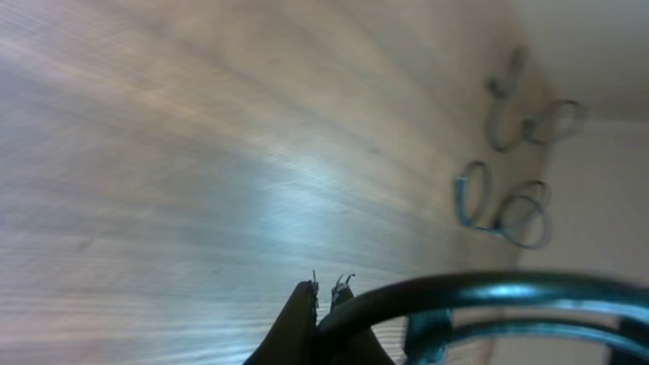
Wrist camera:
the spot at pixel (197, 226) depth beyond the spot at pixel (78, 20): 6.8 centimetres
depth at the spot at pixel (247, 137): 26.6 centimetres
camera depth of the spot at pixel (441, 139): 47.4 centimetres
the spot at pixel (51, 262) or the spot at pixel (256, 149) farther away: the spot at pixel (256, 149)
